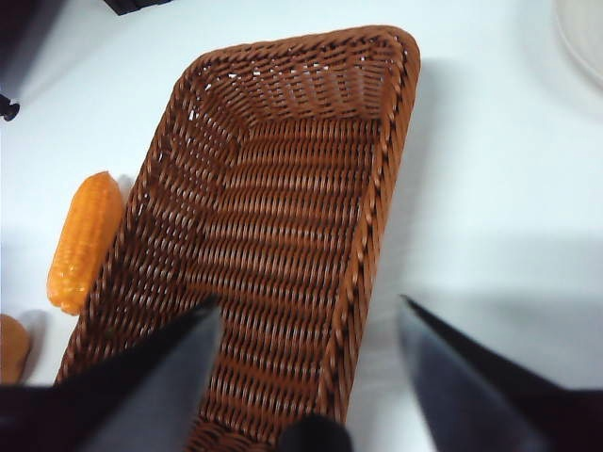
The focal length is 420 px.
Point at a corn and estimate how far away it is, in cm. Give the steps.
Pixel: (95, 214)
Edge pixels: (62, 308), (108, 174)
Apparent size = √((108 - 62)² + (308 - 174)²) = 142 px
Actual size ≈ 12.8 cm
Distance = focal length · actual size / apparent size = 420 · 12.8 / 142 = 37.9 cm
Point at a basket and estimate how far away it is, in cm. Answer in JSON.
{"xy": [258, 204], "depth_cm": 34.0}
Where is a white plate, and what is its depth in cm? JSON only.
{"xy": [578, 16], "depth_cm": 28.0}
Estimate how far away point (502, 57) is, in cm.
30.9
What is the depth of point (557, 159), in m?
0.264
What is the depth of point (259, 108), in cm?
36.2
